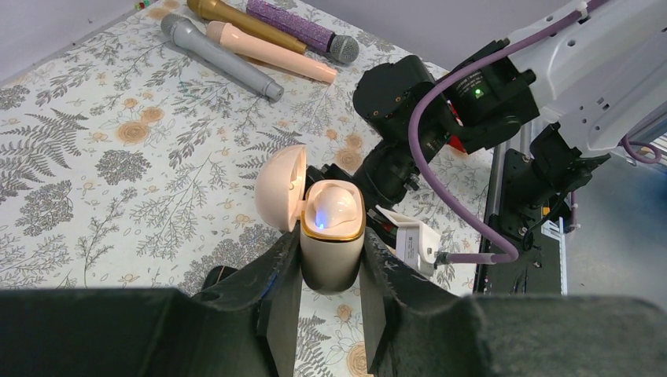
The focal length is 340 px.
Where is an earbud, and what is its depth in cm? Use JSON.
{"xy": [334, 200], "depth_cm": 11.4}
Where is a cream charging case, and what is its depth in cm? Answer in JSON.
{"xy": [332, 243], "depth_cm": 10.9}
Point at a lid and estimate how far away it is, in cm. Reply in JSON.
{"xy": [281, 177], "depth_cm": 11.4}
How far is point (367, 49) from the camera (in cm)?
72.1
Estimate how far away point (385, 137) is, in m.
0.322
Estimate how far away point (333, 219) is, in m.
0.112
